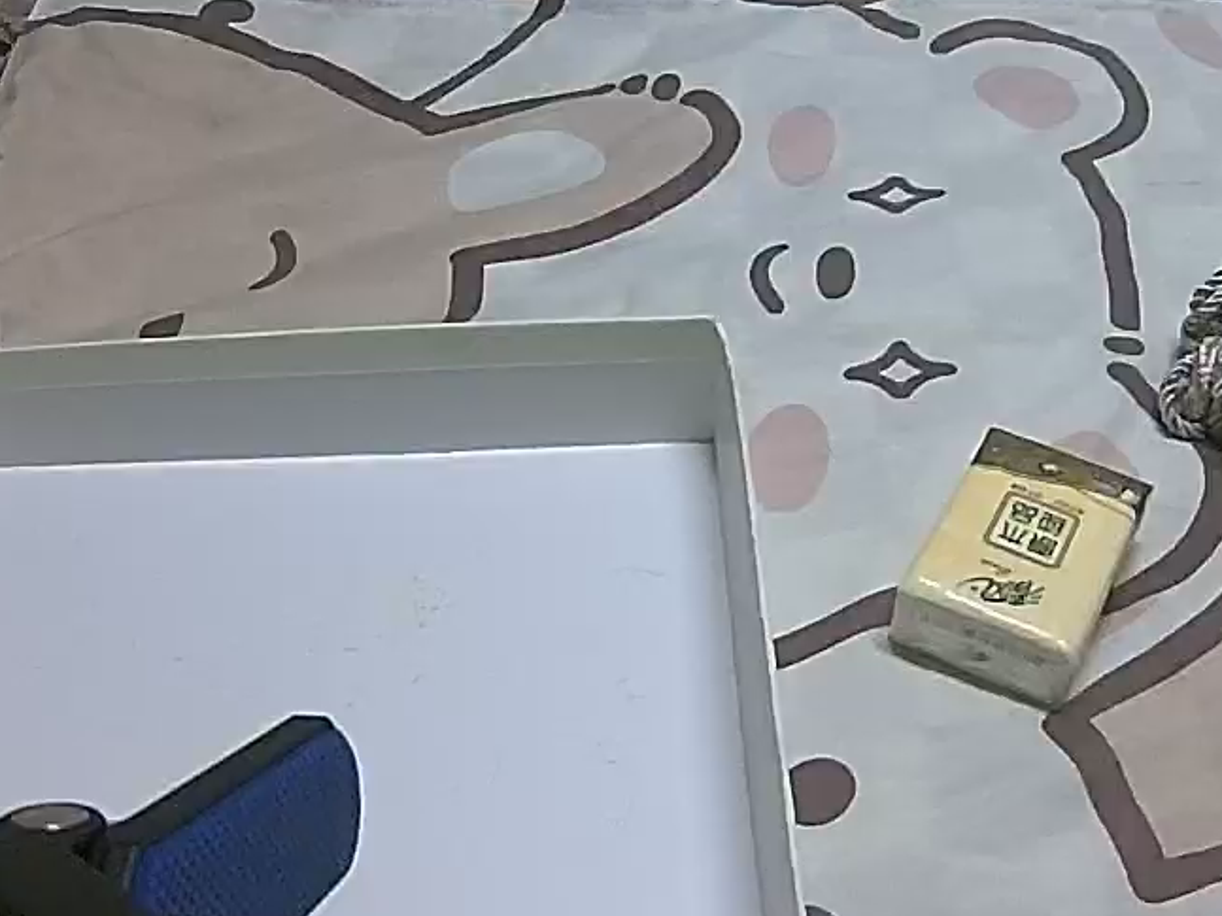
How far does the white box at column 46, row 571 lie from the point of view of this shot, in m? Round it.
Answer: 0.41
What depth does the camera see the small yellow box at column 1011, row 578 at, in m? Round it.
Answer: 0.39
need width of the small yellow box at column 1011, row 578
Use m. Round it.
Answer: 0.05
